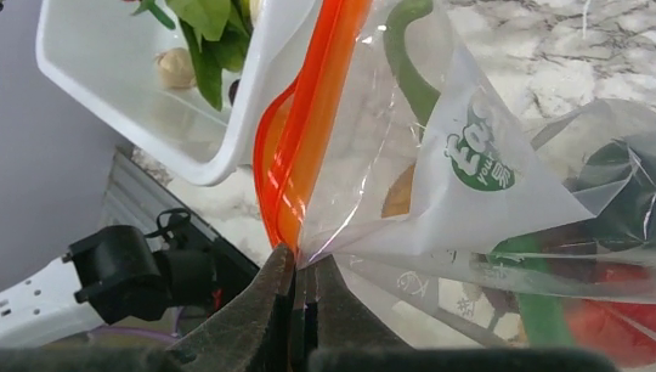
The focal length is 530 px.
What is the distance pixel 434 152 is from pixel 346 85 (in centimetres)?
3.4

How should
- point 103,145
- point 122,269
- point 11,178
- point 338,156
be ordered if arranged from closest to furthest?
point 338,156
point 122,269
point 11,178
point 103,145

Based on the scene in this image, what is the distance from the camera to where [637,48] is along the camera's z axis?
317 mm

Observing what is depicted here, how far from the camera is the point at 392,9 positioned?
143 mm

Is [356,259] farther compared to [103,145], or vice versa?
[103,145]

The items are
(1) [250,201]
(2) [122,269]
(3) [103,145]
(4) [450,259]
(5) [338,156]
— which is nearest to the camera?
(5) [338,156]

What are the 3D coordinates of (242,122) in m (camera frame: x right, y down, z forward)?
(-0.056, -0.041, 0.342)

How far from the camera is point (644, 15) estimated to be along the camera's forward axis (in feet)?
1.030

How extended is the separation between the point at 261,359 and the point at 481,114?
11.4 centimetres

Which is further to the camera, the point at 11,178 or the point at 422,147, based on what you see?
the point at 11,178

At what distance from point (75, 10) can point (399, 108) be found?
0.597 metres

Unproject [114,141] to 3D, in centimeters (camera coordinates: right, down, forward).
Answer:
(-31.6, -6.6, 77.9)

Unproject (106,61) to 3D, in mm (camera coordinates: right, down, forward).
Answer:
(-269, -151, 637)

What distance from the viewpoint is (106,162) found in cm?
78.0

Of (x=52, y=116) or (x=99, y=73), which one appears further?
(x=52, y=116)

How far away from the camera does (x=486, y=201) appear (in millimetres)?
162

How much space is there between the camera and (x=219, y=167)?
0.356 metres

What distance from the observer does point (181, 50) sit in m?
0.620

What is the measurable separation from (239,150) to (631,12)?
25.8 centimetres

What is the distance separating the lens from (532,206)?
169mm

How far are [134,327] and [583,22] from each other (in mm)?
633

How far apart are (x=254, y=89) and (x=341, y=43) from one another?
208 millimetres

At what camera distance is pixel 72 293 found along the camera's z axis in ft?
1.558
